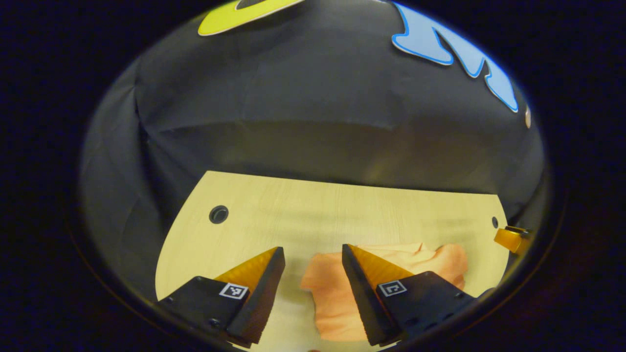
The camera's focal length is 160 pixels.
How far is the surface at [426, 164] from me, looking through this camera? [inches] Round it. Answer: 10
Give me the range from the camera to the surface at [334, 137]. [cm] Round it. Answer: 25
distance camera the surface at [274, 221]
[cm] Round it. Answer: 29
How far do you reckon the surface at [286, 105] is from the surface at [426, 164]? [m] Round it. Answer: 0.29
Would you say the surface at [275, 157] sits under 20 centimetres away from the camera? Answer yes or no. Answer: no
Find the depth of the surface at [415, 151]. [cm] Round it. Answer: 24
